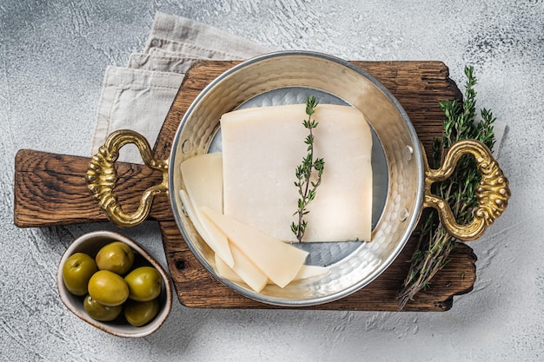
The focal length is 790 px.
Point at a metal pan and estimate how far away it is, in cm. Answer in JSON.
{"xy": [389, 169], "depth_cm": 60.5}
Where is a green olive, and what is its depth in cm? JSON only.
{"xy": [78, 273], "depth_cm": 58.0}
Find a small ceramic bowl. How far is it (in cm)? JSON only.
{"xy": [116, 325], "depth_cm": 60.5}
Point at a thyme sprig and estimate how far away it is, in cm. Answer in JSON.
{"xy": [449, 188], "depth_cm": 56.3}
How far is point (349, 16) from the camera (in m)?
0.638
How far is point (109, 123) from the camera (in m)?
0.625
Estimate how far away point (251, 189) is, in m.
0.587
